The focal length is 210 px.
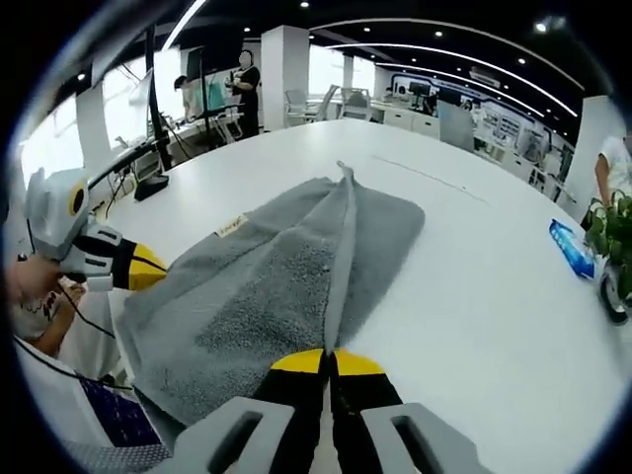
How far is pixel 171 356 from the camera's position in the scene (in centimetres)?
11.1

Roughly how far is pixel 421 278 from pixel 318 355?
136 millimetres

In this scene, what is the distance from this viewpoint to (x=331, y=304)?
0.442ft

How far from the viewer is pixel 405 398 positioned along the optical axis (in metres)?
0.108

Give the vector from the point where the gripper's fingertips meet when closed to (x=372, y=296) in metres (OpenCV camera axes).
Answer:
(0.030, -0.017, 0.041)

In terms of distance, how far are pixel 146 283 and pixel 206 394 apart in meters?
0.132

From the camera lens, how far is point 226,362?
0.365 feet

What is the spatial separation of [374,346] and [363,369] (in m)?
0.062

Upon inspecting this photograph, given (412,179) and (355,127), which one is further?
(355,127)

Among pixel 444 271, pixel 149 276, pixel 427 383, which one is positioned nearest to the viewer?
pixel 427 383

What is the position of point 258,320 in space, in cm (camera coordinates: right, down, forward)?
(-4.5, 4.7, 13.3)

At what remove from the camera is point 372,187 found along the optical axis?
12.83 inches

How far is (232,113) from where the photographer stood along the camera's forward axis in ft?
5.111

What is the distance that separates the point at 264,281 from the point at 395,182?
30.2 centimetres

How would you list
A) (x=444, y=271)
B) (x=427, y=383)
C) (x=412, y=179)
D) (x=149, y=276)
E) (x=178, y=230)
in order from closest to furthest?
(x=427, y=383) → (x=149, y=276) → (x=444, y=271) → (x=178, y=230) → (x=412, y=179)

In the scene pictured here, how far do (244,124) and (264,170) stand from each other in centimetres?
203.6

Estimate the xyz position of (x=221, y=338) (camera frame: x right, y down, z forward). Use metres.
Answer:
(-0.072, 0.061, 0.125)

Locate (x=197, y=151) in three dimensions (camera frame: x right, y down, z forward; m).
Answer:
(-1.191, -0.940, 1.526)

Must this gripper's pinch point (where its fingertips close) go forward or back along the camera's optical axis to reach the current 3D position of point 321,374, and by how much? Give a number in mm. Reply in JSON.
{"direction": "back", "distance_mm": 45}

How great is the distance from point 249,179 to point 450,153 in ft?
2.298

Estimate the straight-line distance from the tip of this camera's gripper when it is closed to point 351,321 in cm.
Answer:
2.7

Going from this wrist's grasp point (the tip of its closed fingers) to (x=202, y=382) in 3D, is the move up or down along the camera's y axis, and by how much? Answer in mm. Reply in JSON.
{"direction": "down", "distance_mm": 31}

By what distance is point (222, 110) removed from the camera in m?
1.276

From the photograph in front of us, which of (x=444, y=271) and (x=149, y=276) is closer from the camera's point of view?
(x=149, y=276)

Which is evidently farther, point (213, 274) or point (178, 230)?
point (178, 230)

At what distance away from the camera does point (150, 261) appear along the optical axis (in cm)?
16.1

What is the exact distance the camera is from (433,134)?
75.91 inches
